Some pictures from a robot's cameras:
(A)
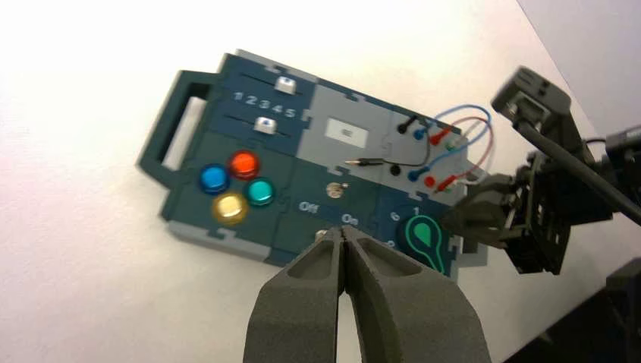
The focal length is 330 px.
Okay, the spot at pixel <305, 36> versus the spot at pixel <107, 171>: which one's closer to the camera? spot at pixel <107, 171>
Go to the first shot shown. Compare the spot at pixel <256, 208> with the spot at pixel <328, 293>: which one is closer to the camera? spot at pixel <328, 293>
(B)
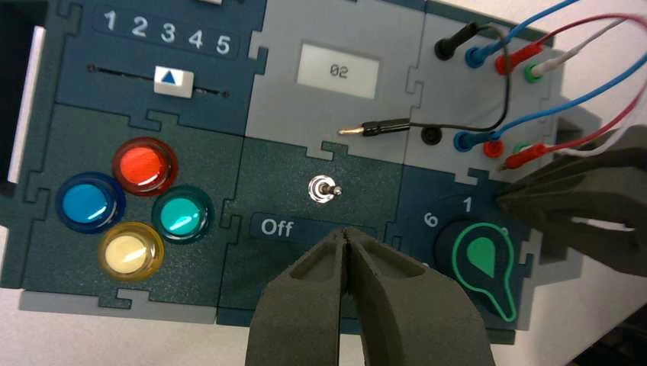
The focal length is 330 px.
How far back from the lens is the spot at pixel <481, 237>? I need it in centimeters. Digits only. 20.6
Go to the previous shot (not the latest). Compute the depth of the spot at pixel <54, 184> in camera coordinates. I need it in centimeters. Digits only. 36.9
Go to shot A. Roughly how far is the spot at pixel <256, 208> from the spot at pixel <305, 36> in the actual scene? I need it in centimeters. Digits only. 31.2
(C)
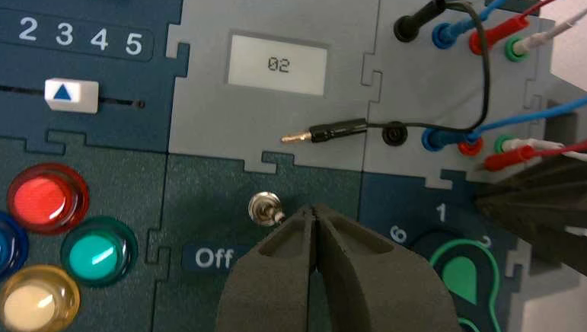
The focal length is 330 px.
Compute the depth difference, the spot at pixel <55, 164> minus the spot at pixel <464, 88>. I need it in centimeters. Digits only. -3.9
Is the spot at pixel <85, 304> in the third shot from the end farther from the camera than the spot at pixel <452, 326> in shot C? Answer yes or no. yes
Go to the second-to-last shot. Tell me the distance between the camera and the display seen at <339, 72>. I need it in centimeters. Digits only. 20.9
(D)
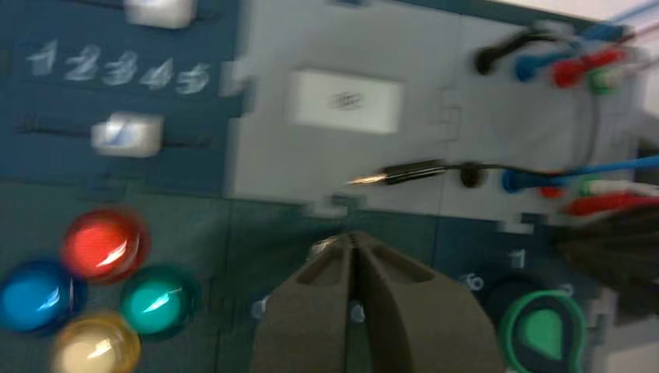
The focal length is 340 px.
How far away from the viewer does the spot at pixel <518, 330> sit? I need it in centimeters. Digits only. 16.7
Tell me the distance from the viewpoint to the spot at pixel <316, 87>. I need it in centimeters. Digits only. 16.1
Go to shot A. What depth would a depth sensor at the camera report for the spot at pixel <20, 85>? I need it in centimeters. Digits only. 39.1
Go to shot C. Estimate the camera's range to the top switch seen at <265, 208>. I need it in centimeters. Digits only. 17.4
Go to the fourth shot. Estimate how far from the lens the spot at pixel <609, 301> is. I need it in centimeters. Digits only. 19.0
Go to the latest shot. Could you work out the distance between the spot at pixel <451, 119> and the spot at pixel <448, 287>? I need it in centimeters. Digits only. 11.4
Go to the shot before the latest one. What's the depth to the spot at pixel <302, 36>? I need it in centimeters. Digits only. 17.3
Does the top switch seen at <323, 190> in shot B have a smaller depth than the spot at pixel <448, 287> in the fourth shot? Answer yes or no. no
